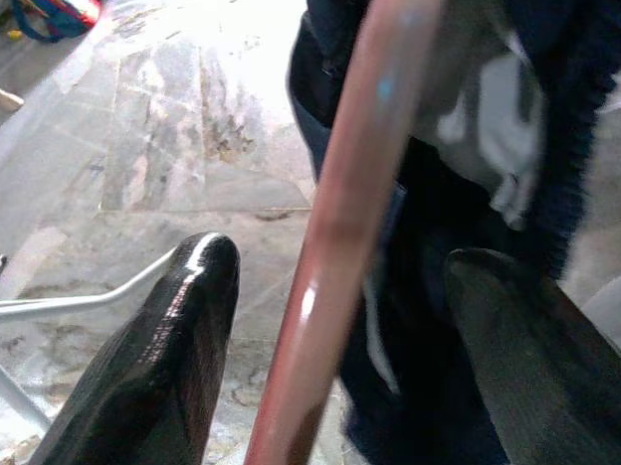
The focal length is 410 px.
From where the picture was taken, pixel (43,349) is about 91.8 centimetres away.
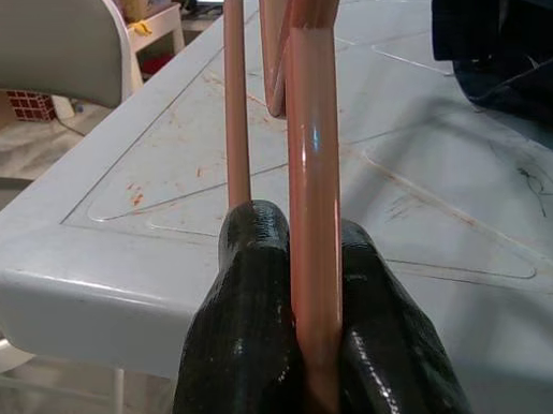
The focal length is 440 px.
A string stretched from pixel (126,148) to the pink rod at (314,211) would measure 19.4 centimetres.
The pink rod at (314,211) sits 6.2 centimetres from the camera.
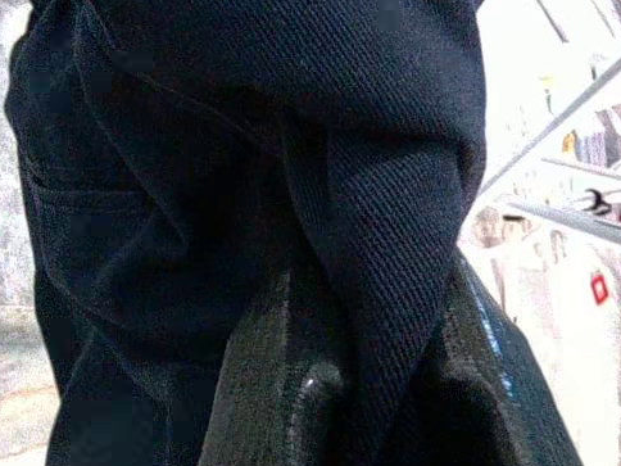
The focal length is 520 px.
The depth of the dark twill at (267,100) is 7.1 centimetres.
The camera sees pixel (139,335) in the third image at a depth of 10.9 centimetres.
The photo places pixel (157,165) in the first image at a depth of 114.3 centimetres.
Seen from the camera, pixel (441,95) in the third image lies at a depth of 6.5 centimetres.
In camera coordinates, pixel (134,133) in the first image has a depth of 124.3 centimetres.
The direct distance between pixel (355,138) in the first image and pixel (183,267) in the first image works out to 4.2 centimetres.
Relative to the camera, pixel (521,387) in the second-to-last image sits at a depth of 13.0 centimetres.
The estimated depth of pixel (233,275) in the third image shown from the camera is 10.3 centimetres.
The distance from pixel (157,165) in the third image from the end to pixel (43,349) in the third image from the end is 53.5 centimetres.
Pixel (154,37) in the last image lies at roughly 6.7 centimetres from the camera.
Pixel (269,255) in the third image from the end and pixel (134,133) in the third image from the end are 65.9 centimetres apart.
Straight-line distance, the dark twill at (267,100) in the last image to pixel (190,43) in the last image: 1.2 centimetres.
